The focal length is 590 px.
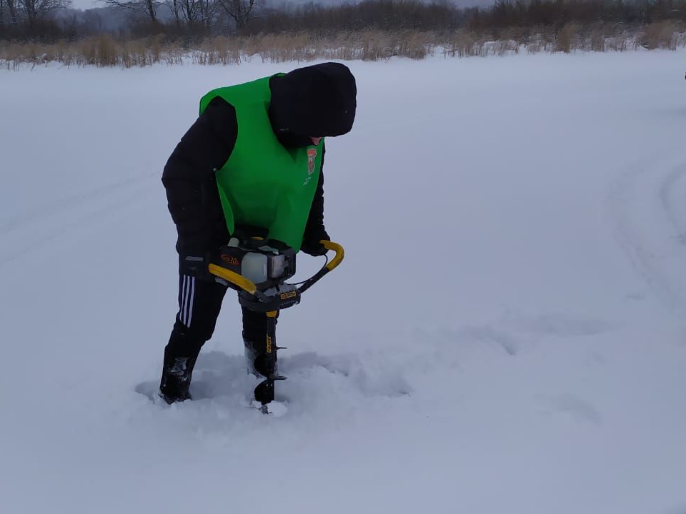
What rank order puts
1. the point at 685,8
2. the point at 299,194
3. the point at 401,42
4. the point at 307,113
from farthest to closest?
the point at 685,8 > the point at 401,42 > the point at 299,194 > the point at 307,113

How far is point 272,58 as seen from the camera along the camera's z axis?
523 inches

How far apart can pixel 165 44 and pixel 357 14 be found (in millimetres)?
10530

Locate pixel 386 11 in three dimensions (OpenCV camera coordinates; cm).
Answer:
(179, -1022, 2449)

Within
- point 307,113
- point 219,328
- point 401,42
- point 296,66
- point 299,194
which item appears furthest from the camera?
point 401,42

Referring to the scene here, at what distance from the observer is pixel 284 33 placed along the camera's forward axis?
19.2 m

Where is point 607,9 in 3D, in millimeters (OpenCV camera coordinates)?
(10378, -9738, 22998)

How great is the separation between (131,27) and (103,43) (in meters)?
11.7

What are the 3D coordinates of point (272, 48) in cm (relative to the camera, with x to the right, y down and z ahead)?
(-164, -485, 1370)

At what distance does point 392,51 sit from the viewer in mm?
14452

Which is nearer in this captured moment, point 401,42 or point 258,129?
point 258,129

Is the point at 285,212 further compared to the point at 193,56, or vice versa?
the point at 193,56

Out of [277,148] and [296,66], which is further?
[296,66]

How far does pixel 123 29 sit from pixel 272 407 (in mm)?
23292

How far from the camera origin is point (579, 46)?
15.6m

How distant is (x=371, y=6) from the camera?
82.0 feet

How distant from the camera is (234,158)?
1.76m

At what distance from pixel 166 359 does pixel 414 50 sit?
13.5 metres

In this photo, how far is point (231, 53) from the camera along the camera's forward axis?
13.4 m

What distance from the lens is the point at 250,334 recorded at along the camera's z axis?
2.39m

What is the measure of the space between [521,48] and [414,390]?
1565 centimetres

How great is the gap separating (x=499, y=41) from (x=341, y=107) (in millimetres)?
17783

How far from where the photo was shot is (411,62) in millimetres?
13423
